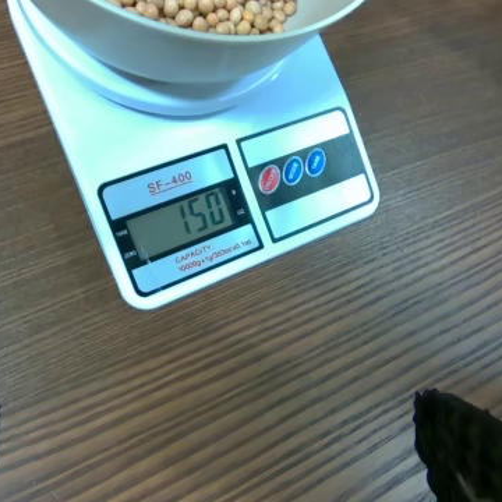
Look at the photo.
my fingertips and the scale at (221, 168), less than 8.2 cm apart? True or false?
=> False.
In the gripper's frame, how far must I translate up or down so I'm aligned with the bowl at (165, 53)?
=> Go 2.6 in up.
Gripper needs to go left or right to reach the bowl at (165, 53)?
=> Left, no doubt.
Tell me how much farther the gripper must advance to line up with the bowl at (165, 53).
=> 3.8 in.
